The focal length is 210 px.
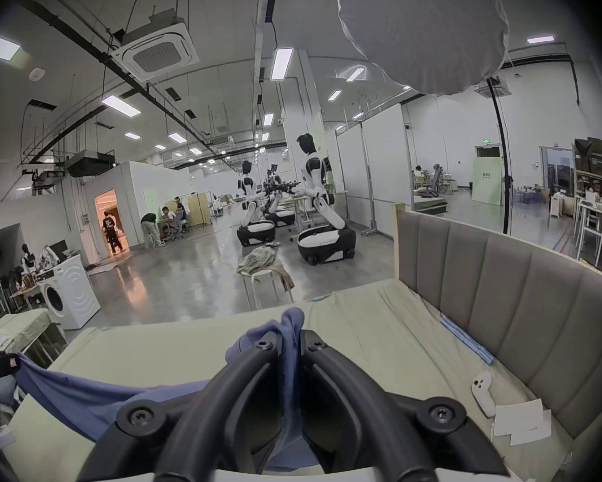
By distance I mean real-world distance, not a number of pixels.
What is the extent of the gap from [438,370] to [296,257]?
251.1cm

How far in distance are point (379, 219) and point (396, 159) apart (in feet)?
3.508

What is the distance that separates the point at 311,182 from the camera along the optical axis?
2.319 meters

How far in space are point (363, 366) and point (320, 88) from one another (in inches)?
342.78

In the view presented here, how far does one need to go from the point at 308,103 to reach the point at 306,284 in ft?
18.048

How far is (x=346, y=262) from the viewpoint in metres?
2.425

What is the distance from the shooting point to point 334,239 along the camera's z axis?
94.08 inches

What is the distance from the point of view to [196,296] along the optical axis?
2.190 meters

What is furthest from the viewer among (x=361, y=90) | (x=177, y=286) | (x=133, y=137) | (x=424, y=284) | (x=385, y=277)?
(x=361, y=90)

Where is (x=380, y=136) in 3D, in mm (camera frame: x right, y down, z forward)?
(1096, -1411, 2444)

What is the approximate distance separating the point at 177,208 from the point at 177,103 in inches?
160.35

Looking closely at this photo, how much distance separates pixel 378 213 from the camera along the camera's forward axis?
3094mm

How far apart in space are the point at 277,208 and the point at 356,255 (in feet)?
10.930

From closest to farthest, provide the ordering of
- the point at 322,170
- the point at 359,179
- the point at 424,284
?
the point at 424,284, the point at 322,170, the point at 359,179

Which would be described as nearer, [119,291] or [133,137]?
[119,291]

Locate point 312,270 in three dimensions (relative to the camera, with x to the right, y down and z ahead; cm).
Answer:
(13.3, 34.5, 236.7)

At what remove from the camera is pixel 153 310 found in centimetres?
190.1

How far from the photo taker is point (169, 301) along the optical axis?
2119mm

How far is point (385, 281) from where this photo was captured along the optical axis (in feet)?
3.260

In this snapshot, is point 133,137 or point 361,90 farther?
point 361,90

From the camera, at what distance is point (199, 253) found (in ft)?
13.092

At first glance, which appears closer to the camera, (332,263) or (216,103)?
(332,263)

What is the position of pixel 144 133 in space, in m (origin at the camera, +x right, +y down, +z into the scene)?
(-5.889, -4.194, 5.644)
